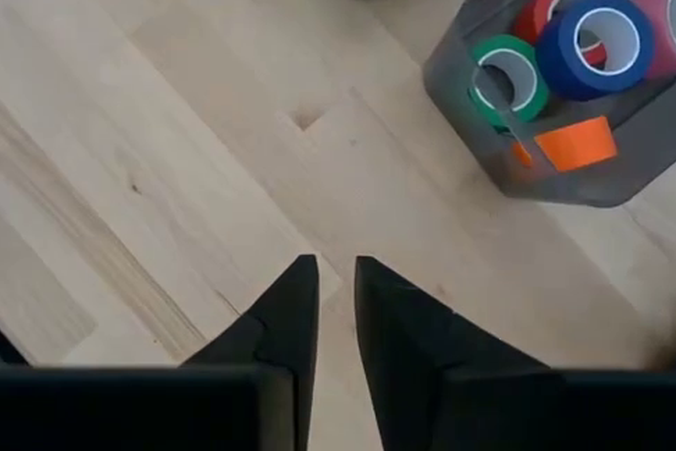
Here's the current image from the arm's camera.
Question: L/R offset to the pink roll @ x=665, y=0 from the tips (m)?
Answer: right: 0.227m

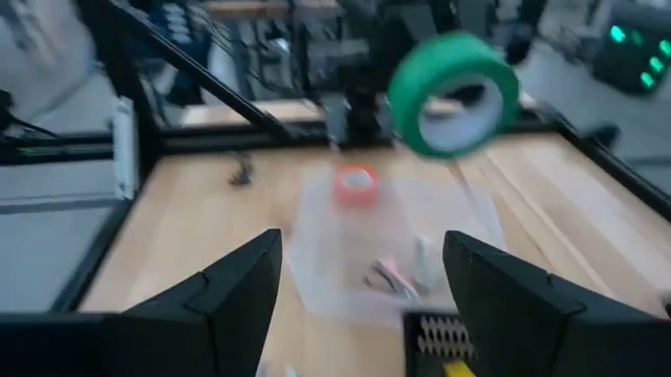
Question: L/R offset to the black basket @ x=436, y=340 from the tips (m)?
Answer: right: 0.080m

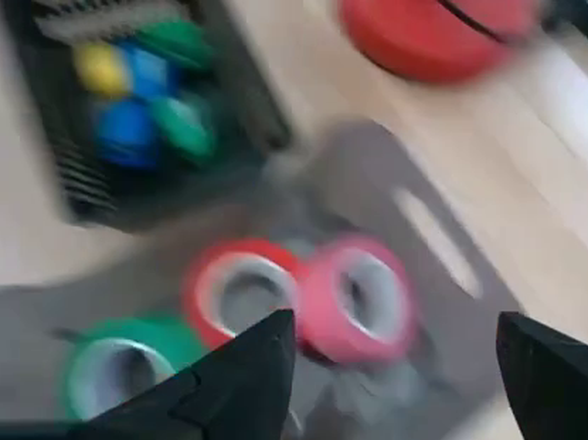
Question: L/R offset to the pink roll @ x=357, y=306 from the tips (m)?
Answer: left: 0.011m

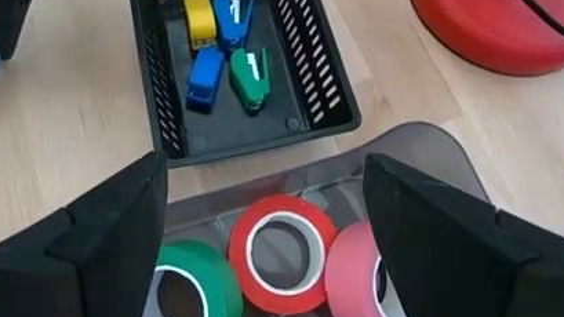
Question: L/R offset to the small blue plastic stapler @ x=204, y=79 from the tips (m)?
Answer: left: 0.026m

